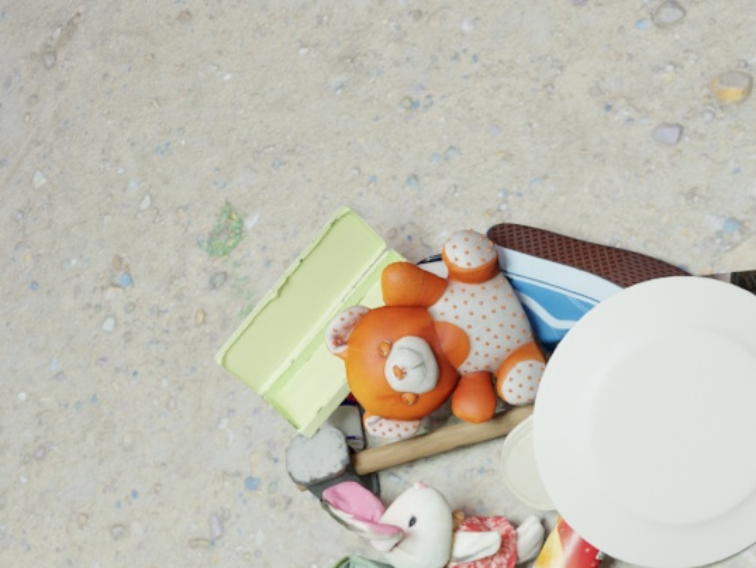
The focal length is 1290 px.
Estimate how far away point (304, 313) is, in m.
1.152
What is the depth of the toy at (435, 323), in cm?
113.1
